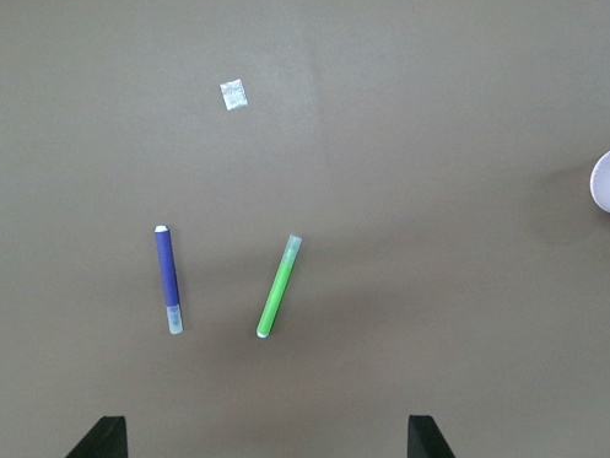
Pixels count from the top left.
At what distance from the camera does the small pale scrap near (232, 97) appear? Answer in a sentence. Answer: The small pale scrap near (232, 97) appears at a camera distance of 541 mm.
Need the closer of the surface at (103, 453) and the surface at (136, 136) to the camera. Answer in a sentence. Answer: The nearer to the camera, of the surface at (103, 453) and the surface at (136, 136), is the surface at (103, 453).
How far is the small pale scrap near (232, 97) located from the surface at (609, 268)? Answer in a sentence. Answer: The vector from the small pale scrap near (232, 97) to the surface at (609, 268) has a length of 511 mm.
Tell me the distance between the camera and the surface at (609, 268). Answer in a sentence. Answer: The surface at (609, 268) sits 601 mm from the camera.
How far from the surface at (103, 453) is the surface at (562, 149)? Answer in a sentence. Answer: Taking depth into account, the surface at (562, 149) and the surface at (103, 453) are 596 mm apart.
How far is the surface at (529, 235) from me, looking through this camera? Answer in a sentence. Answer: The surface at (529, 235) sits 588 mm from the camera.
